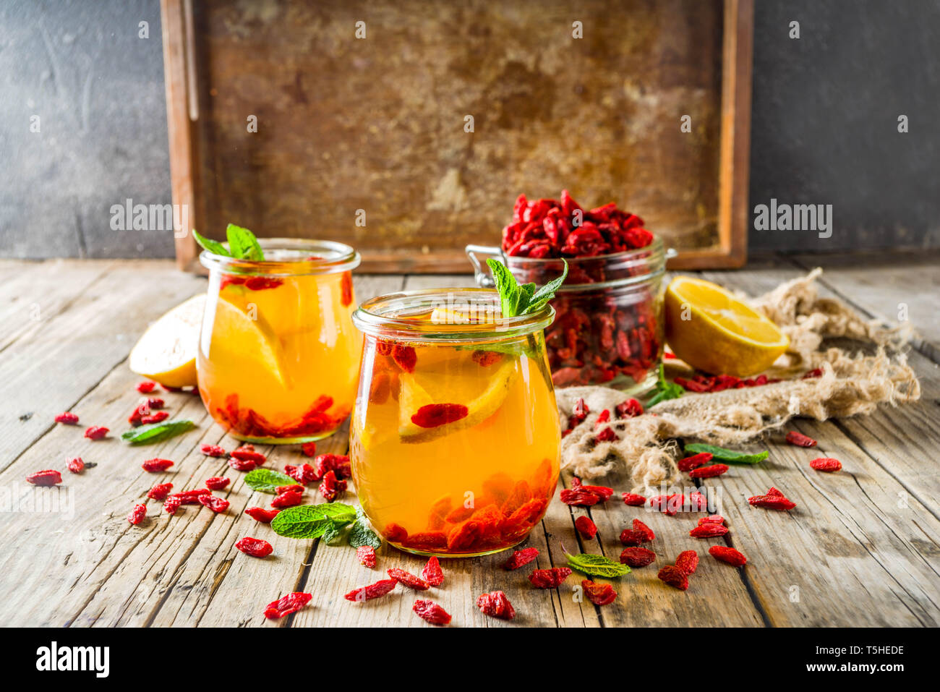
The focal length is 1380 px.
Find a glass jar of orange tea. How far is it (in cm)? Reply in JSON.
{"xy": [453, 422], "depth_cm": 46.4}
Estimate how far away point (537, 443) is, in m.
0.476
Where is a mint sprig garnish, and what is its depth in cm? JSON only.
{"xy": [522, 293], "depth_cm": 47.6}
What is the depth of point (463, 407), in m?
0.464
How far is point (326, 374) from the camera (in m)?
0.566
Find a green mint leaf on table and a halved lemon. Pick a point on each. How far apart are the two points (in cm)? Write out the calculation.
Green mint leaf on table: pixel (727, 453), depth: about 56.6 cm
Halved lemon: pixel (719, 330), depth: about 64.9 cm
Difference in the image plane: about 5.3 cm
Depth difference = 64.9 - 56.6 = 8.3 cm
Total distance = sqrt(difference in the image plane^2 + depth difference^2) = sqrt(5.3^2 + 8.3^2) = 9.8 cm
